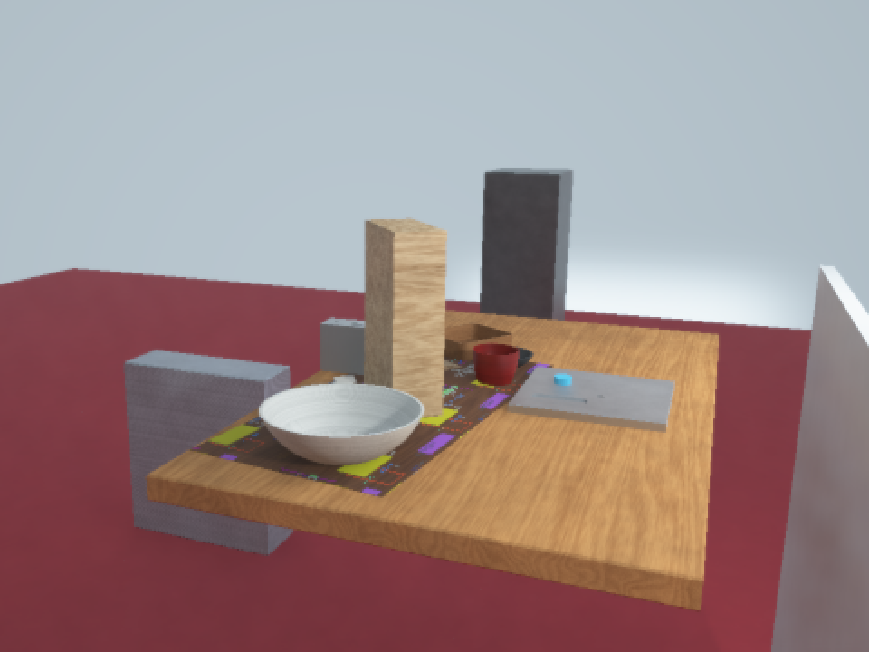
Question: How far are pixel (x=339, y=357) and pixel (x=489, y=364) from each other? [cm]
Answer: 21.5 cm

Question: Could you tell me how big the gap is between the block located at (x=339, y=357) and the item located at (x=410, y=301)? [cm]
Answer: 5.8 cm

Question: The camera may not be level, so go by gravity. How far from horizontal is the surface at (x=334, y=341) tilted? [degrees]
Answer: 90°

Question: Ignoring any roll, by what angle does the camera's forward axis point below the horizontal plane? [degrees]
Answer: 13°

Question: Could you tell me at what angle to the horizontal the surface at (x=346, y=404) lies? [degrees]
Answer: 52°

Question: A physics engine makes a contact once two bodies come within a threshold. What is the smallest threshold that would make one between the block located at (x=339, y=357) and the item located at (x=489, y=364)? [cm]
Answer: 14.2 cm

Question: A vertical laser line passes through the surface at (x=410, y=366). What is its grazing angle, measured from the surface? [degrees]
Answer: 0°

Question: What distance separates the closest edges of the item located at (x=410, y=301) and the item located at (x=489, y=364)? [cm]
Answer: 8.8 cm

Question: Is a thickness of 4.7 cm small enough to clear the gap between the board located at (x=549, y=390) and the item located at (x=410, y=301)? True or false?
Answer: true

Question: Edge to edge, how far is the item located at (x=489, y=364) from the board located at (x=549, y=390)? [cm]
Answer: 1.9 cm

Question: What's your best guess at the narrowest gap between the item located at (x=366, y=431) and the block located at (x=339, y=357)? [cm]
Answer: 19.8 cm

